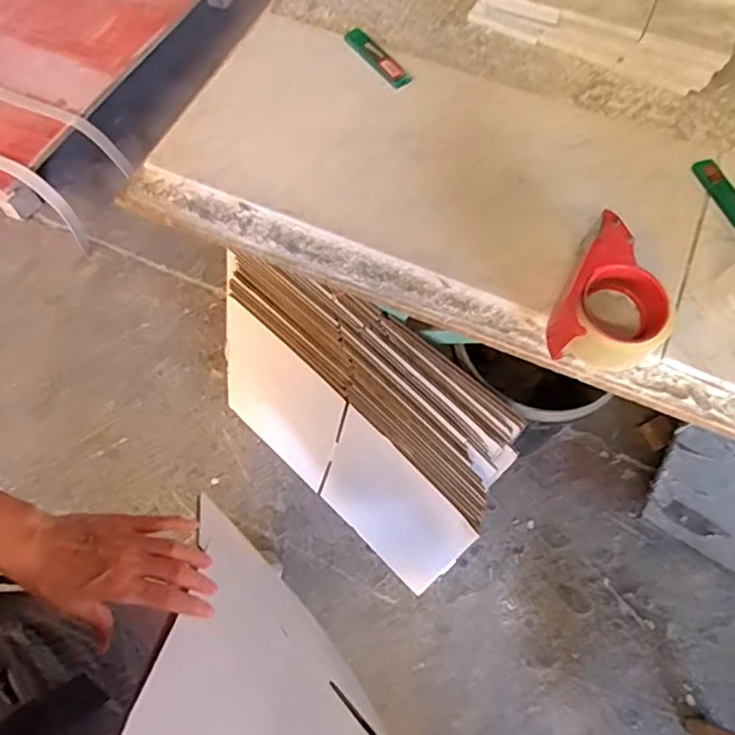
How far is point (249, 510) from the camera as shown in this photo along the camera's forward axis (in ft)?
4.211

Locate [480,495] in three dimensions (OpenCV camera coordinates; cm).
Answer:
(18.5, 21.0, 92.2)

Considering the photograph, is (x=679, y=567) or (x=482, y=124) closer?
(x=482, y=124)

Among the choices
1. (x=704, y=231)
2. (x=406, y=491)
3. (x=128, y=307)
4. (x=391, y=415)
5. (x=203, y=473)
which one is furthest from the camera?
(x=128, y=307)

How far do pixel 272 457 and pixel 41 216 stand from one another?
3.522 ft

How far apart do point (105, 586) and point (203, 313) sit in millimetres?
1163

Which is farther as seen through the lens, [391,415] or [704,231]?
[391,415]

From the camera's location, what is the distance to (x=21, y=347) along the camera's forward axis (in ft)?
4.838

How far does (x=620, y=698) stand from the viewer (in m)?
1.118

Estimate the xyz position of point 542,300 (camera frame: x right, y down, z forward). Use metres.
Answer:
(0.186, -0.071, 0.597)

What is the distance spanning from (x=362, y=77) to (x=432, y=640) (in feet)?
3.443

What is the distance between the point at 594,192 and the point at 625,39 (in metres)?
0.224

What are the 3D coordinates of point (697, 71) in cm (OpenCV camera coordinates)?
(40.9, -36.6, 69.8)

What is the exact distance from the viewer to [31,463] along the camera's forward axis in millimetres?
1339

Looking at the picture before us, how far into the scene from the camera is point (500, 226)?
25.13 inches

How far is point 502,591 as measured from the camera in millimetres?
1199

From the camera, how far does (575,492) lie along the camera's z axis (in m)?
1.304

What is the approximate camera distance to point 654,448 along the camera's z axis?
133.1 centimetres

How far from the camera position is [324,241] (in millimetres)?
628

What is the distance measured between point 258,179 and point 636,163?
1.473 feet

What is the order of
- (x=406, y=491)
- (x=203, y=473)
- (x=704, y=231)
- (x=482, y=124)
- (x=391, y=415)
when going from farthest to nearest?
(x=203, y=473) → (x=406, y=491) → (x=391, y=415) → (x=482, y=124) → (x=704, y=231)

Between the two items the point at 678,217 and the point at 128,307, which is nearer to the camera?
the point at 678,217

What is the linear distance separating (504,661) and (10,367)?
137.6 centimetres
